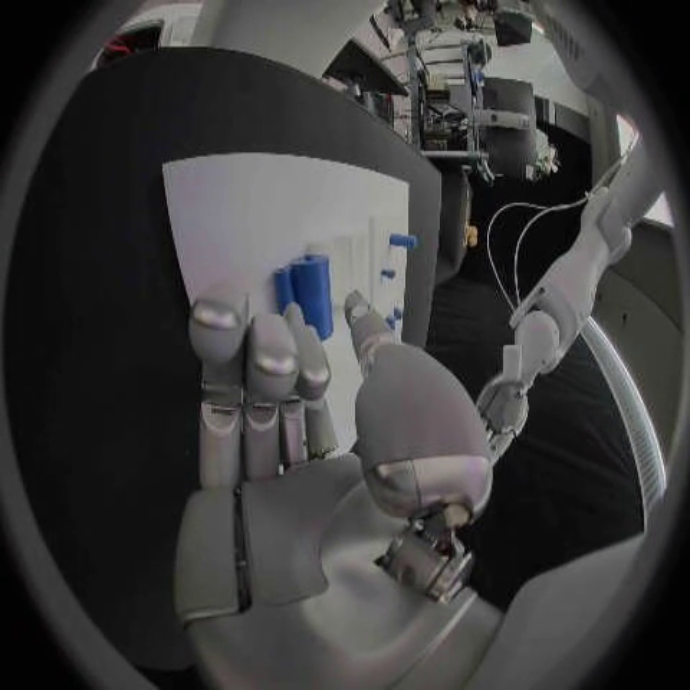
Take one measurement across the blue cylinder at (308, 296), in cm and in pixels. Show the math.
Real size ≈ 2.8 cm
Opposite edges: (294, 298), (329, 295)
Size in pixels = √((329 − 294)² + (298 − 295)²) = 35 px
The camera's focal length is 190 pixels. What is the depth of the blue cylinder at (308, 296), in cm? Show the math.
Depth = focal length × real size / size in pixels = 190 × 2.8 / 35 = 15.2 cm
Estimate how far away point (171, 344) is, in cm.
10.1
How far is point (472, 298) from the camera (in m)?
2.10
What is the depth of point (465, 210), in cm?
115.7
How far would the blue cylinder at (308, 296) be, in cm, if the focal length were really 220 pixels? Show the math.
Depth = focal length × real size / size in pixels = 220 × 2.8 / 35 = 17.6 cm
